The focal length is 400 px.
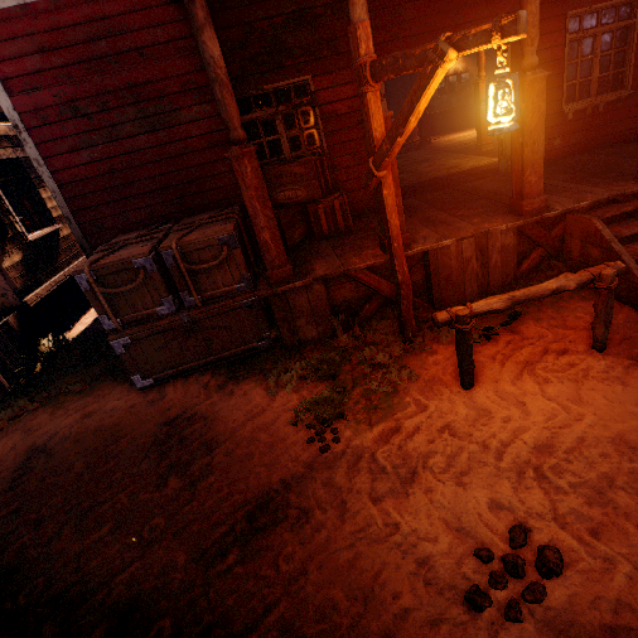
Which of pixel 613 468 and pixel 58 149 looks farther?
pixel 58 149

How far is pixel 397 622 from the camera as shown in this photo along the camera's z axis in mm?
2366

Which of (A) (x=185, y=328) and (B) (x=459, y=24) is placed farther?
(B) (x=459, y=24)

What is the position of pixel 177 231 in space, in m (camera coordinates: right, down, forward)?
(-2.03, -1.24, 6.14)

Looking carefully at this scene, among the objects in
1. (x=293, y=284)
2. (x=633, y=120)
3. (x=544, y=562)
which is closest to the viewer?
(x=544, y=562)

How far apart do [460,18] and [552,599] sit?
8.31 metres

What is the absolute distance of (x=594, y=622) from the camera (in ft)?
6.80

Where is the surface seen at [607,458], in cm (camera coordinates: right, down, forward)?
(230, 111, 298)

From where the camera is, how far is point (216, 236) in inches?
212

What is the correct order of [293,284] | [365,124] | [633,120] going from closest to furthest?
[365,124], [293,284], [633,120]

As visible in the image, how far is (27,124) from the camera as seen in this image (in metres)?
6.93

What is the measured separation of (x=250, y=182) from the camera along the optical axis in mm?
5013

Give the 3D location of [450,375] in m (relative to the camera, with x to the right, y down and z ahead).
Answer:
(1.49, 0.64, 4.41)

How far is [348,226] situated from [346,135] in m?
1.84

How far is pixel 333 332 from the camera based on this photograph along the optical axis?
5.79 m

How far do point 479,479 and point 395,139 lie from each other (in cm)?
311

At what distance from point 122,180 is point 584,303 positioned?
7.49 m

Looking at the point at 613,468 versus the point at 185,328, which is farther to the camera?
the point at 185,328

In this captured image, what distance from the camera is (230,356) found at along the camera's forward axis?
601 centimetres

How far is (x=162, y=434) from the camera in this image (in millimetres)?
4837

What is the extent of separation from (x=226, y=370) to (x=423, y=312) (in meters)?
2.95

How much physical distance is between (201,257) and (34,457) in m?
3.18

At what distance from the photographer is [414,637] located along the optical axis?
89.3 inches
